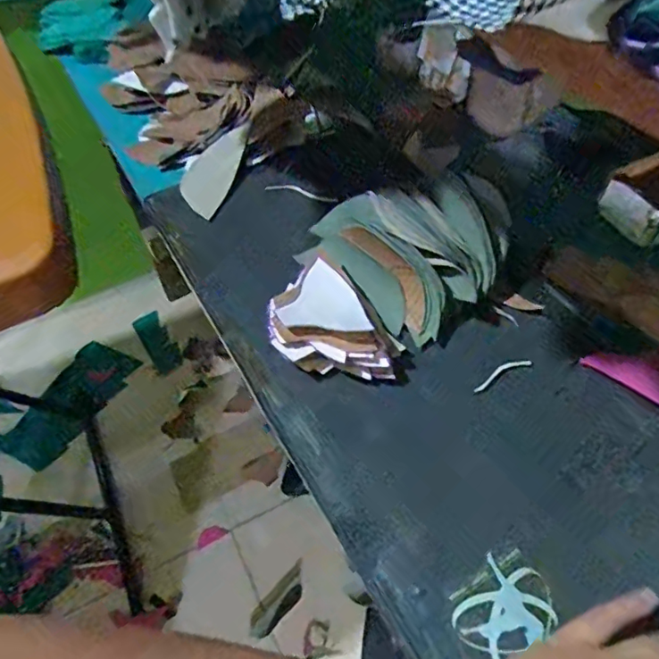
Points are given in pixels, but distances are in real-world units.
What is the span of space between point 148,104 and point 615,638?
66.6 centimetres

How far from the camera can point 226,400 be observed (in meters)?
1.137

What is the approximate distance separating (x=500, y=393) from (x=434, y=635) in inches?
6.25

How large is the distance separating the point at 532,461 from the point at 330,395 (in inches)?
5.43

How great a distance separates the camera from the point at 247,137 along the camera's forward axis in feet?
1.749

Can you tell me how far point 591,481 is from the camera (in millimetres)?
331

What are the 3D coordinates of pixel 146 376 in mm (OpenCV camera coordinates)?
(-416, 107, 1232)

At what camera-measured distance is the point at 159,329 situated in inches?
49.71

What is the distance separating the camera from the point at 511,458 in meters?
0.343

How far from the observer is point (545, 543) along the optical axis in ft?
1.015

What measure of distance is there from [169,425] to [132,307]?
1.010ft

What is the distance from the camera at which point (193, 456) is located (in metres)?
1.126

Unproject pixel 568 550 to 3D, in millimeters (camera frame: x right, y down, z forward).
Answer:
(135, 125, 306)

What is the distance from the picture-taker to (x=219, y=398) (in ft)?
3.759

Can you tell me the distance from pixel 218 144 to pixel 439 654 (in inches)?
18.56

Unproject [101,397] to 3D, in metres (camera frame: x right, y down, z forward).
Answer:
(-0.507, 0.152, 1.202)

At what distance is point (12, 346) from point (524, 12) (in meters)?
1.358

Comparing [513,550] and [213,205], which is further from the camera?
[213,205]

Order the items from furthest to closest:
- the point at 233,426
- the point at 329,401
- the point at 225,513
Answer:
1. the point at 233,426
2. the point at 225,513
3. the point at 329,401

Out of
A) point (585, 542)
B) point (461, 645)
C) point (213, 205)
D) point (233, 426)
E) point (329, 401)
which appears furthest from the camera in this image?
point (233, 426)

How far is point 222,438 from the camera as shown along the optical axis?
1110mm

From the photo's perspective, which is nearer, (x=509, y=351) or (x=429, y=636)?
(x=429, y=636)

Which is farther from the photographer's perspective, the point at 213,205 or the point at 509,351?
the point at 213,205
